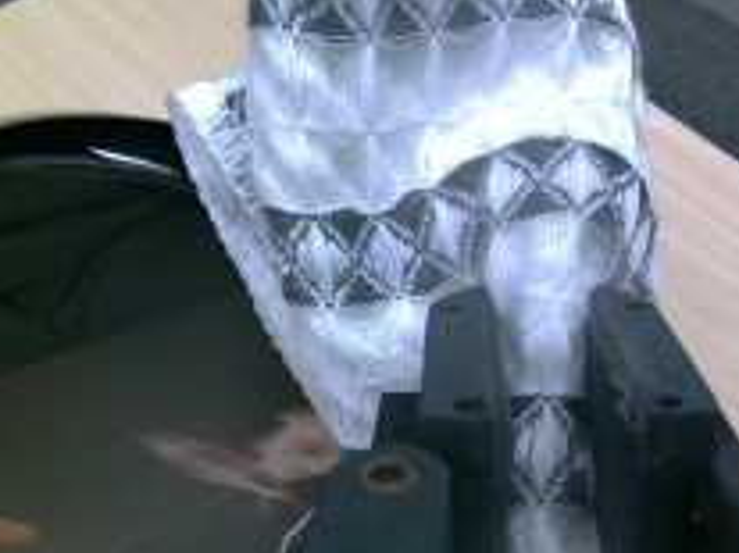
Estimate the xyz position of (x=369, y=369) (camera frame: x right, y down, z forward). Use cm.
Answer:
(0.0, 1.2, 9.9)

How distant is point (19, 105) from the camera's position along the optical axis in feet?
1.509

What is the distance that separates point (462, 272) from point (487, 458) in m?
0.031

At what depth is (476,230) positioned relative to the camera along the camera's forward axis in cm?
9.8

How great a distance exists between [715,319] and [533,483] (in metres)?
0.348

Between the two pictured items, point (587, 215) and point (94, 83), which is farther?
point (94, 83)

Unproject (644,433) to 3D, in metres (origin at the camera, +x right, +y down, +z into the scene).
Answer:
(0.026, 0.015, 0.071)

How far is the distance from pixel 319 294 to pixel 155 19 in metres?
0.444

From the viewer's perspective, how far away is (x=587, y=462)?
0.089 metres

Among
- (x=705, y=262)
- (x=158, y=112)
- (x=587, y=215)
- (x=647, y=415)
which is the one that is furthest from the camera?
(x=158, y=112)

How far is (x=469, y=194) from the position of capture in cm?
9.8

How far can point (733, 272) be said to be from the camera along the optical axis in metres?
0.411

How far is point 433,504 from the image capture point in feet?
0.211

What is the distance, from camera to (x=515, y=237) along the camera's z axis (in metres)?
0.096

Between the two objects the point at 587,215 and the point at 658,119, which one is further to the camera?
the point at 658,119

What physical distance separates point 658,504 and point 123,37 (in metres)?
0.483

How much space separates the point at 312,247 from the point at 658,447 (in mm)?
53

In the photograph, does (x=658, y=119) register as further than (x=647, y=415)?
Yes

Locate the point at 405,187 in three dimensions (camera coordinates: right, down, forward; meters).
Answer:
(0.005, -0.011, 0.101)

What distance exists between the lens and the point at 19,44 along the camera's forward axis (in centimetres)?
48.4

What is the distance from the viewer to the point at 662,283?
40.7cm

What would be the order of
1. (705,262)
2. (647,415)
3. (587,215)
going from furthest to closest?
(705,262), (587,215), (647,415)

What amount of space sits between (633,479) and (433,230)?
0.041 metres
